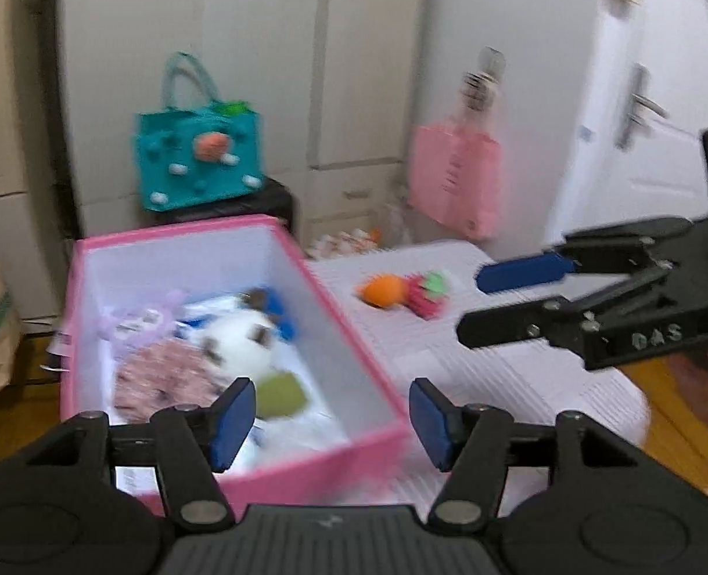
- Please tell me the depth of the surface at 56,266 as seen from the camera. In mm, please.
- 1154 millimetres
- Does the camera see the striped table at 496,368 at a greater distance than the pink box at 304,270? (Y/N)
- Y
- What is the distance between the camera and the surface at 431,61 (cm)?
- 123.5 centimetres
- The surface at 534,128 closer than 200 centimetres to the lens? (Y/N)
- Y
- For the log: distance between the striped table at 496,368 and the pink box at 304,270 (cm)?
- 24.1 centimetres
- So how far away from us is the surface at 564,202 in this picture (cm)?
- 93.3 centimetres
